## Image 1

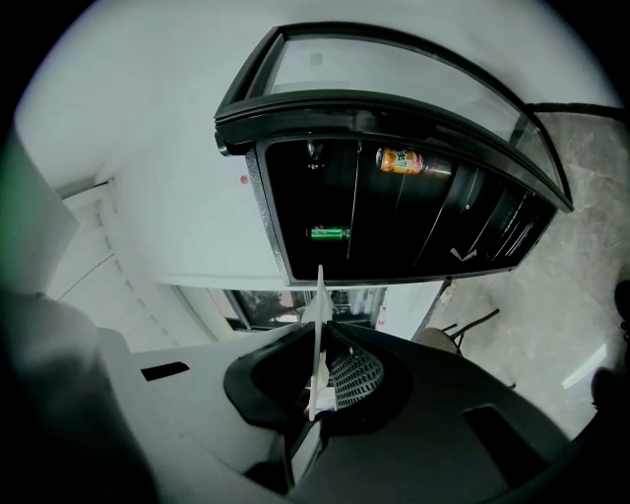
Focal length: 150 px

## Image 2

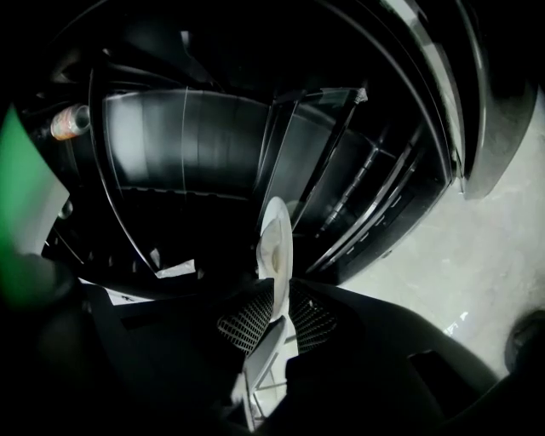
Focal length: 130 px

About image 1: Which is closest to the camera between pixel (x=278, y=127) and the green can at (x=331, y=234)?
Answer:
Pixel (x=278, y=127).
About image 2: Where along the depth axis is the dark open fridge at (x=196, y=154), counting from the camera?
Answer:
28.0 centimetres.
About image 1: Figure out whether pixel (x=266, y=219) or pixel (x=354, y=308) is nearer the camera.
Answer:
Pixel (x=266, y=219).
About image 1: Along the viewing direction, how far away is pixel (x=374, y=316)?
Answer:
144.9 centimetres.
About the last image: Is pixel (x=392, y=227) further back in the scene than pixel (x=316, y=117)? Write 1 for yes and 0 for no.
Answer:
1
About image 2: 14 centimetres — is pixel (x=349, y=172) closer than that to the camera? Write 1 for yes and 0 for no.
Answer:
0
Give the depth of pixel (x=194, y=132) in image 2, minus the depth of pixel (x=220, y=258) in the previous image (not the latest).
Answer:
-50.0 centimetres.
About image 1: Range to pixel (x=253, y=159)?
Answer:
18.8 centimetres.
